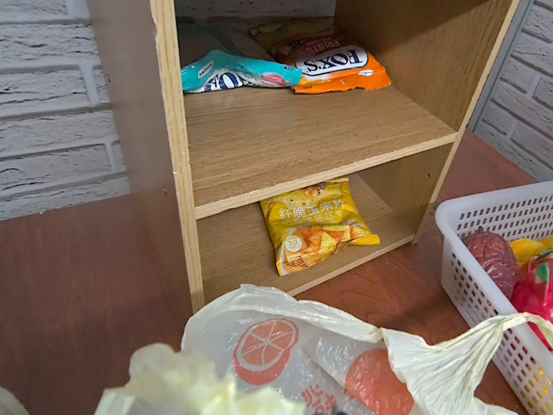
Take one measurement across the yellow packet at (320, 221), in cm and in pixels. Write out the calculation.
True span ~ 12.2 cm
Endpoints: (271, 238), (357, 210)
Apparent span = sqrt((357 - 271)**2 + (238 - 210)**2) = 90 px
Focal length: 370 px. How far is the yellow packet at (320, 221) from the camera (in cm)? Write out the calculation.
Distance from the camera = focal length * true span / apparent span = 370 * 12.2 / 90 = 50.2 cm
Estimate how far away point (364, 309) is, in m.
0.445
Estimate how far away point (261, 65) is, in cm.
38.5
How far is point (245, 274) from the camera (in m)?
0.428
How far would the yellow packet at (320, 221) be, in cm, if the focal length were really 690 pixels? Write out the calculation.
Distance from the camera = focal length * true span / apparent span = 690 * 12.2 / 90 = 93.5 cm
